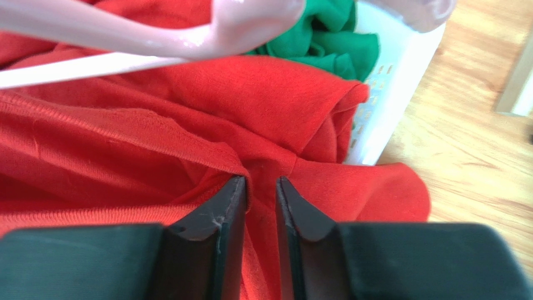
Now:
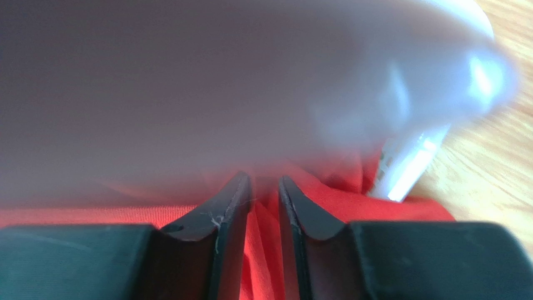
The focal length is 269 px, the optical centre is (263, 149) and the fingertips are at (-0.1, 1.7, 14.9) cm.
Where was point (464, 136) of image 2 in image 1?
[423, 104]
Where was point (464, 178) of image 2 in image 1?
[427, 142]
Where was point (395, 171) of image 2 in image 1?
[365, 135]
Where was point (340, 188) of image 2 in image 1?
[317, 159]
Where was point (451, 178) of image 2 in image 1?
[415, 144]
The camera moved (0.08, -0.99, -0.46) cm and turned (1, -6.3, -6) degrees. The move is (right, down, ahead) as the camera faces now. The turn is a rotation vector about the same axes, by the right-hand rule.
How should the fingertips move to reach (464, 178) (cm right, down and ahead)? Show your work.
Same point in image 1: (427, 142)
Lens distortion: small, but the point shifts too little to triangulate reliably
Depth ≈ 23.5 cm
Right of the camera ≈ 17.8 cm
Down from the camera ≈ 2.6 cm
From the fingertips = (right, down, depth) - fingertips = (17.8, 2.6, 23.5) - (-0.1, 1.7, 14.9) = (17.9, 0.9, 8.6) cm
Would closing now pinch that exact spot? no
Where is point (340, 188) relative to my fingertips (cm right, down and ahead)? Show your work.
Same point in image 1: (317, 159)
Lens distortion: small
Without the rotation = (317, 159) rotated by (-1, 6.3, 6) degrees = (347, 171)
Parallax in y = 171 - 188 = -17 px
Pixels from centre = 171 - 149 = 22 px
Depth = (focal length * move down - pixels from centre * move ahead) / parallax = (269 * (-0.99) - 22 * (-0.46)) / (-17) = (-266.31 - (-10.12)) / (-17) = -256.19 / (-17) = 15.1 cm
Right of the camera = (x - centre x) * depth / focal length = (340 - 263) * 15.1 / 269 = 4.3 cm
Down from the camera = (y - centre y) * depth / focal length = (188 - 149) * 15.1 / 269 = 2.2 cm
From the fingertips = (right, down, depth) - fingertips = (4.3, 2.2, 15.1) - (-0.1, 1.7, 14.9) = (4.4, 0.5, 0.2) cm
Would closing now pinch that exact spot? maybe
